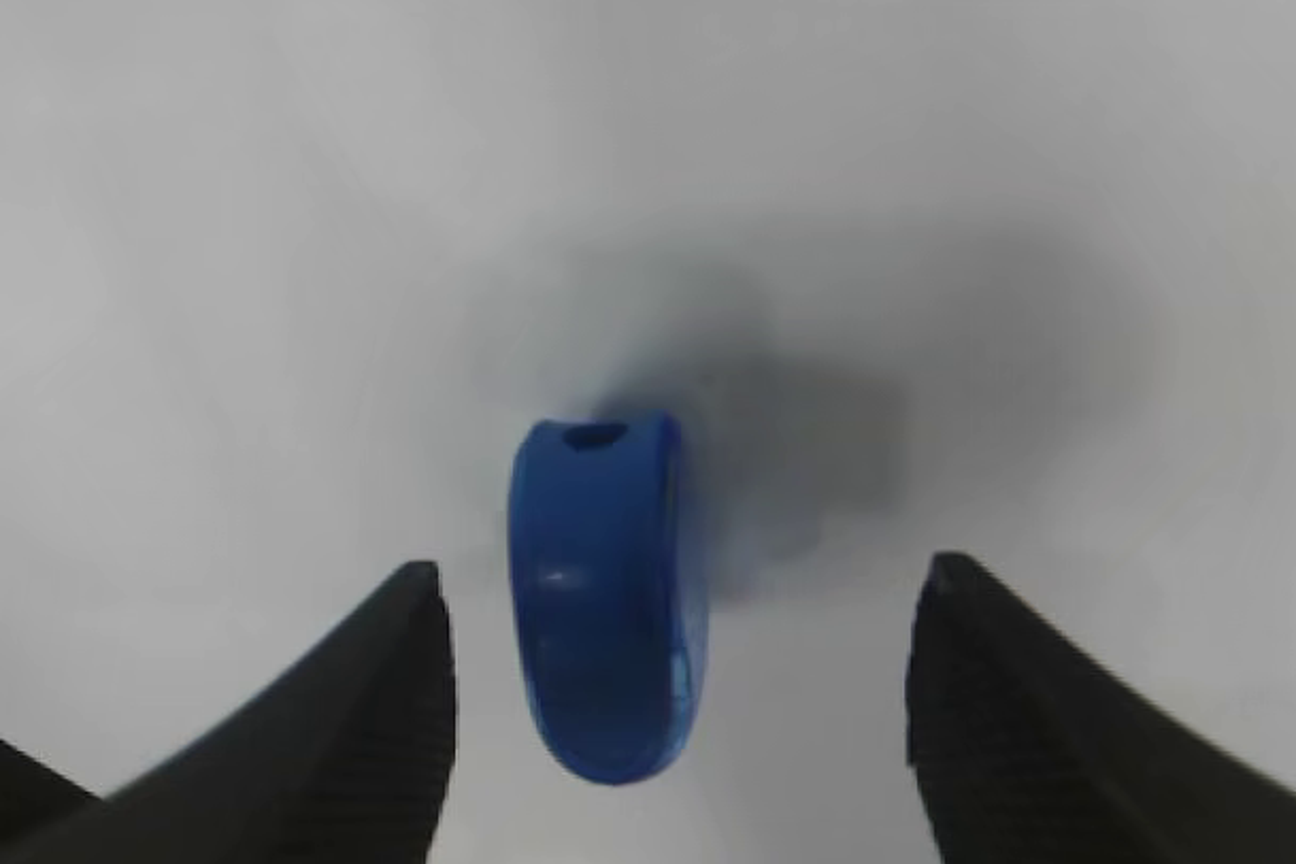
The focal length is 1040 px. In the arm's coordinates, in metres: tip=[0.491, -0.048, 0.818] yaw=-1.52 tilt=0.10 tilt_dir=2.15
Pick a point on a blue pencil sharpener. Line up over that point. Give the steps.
Blue pencil sharpener: pixel (603, 592)
Where the gripper would land: (675, 587)
Error right in the image ≈ -0.008 m
Error up in the image ≈ 0.003 m
Image right, in the arm's axes = (cos(yaw), sin(yaw)) = (cos(-1.52), sin(-1.52)) = (0.051, -0.999)
Image up, in the arm's axes = (-sin(yaw), cos(yaw)) = (0.999, 0.051)
Move = error right × image right + error up × image up = -0.008 × (0.051, -0.999) + 0.003 × (0.999, 0.051) = (0.003, 0.008) m
Target = tip + move = (0.491, -0.048) + (0.003, 0.008) = (0.494, -0.040) m
Length of the move = √(0.003² + 0.008²) = 0.009 m
Lined up to begin with (within 0.02 m)? 0.009 < 0.02, so yes
